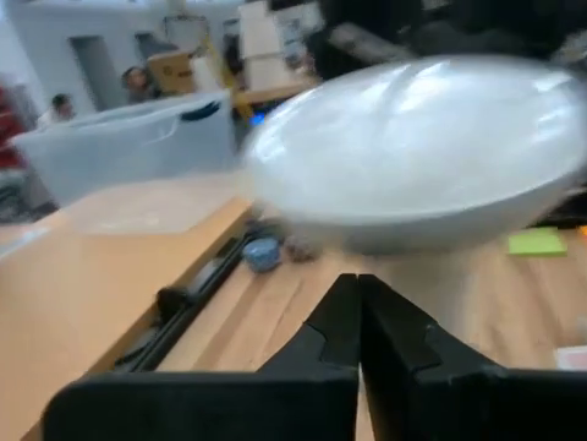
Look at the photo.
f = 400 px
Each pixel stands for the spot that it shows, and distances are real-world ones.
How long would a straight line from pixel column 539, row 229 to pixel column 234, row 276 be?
48.3 cm

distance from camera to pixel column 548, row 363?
36.3 cm

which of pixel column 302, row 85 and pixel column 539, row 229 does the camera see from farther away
pixel column 302, row 85

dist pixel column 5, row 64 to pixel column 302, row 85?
349.3 cm

